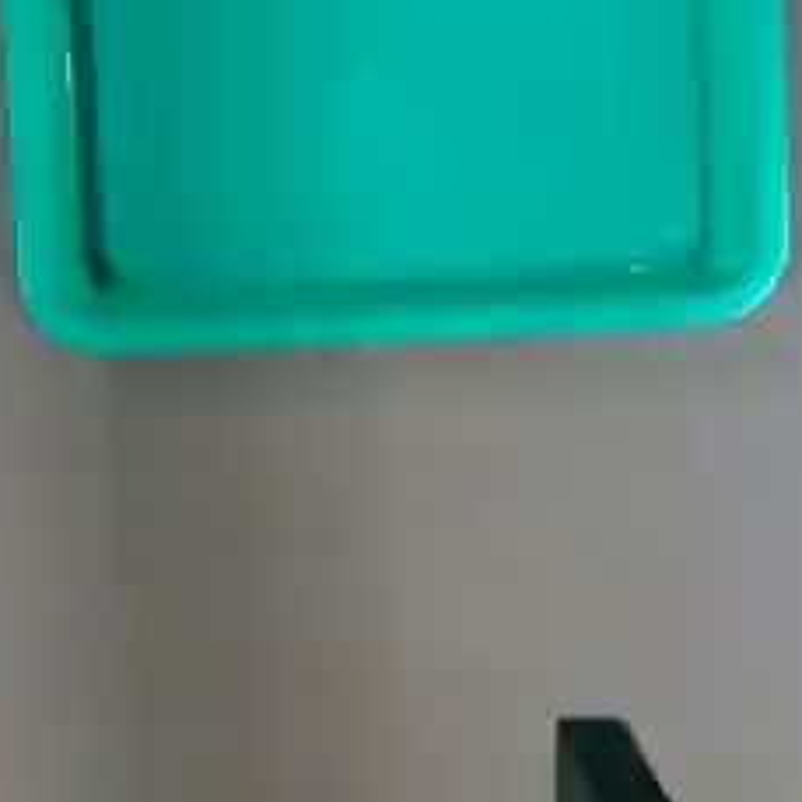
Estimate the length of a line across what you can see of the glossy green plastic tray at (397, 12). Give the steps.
Physical span ≈ 33.6 cm
Opposite edges: (5, 48), (782, 12)
Apparent span = sqrt((782 - 5)^2 + (48 - 12)^2) = 778 px
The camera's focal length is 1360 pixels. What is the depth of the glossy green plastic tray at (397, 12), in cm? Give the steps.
Depth = focal length * physical span / apparent span = 1360 * 33.6 / 778 = 58.7 cm
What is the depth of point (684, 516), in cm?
61.6
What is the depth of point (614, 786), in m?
0.120
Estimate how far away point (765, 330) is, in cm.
60.8
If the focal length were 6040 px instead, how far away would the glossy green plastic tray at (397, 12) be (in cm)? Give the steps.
Depth = focal length * physical span / apparent span = 6040 * 33.6 / 778 = 260.9 cm
